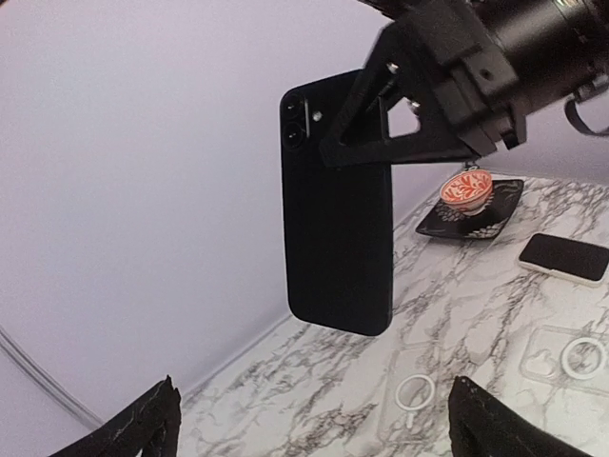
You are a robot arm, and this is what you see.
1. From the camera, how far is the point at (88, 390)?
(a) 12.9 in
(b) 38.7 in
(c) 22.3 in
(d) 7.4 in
(c)
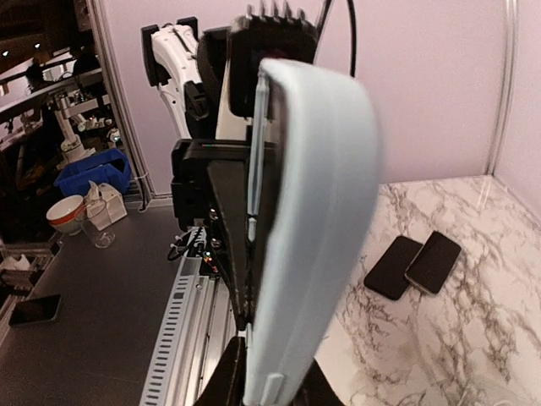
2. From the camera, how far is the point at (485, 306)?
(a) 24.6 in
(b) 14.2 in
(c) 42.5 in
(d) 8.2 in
(b)
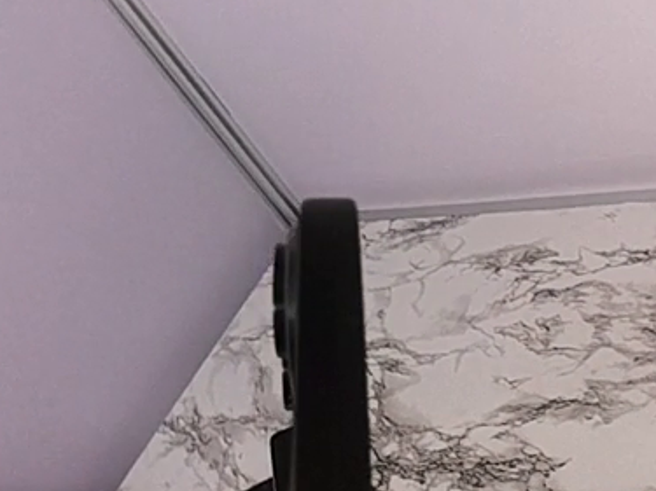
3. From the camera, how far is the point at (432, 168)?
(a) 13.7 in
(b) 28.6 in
(b)
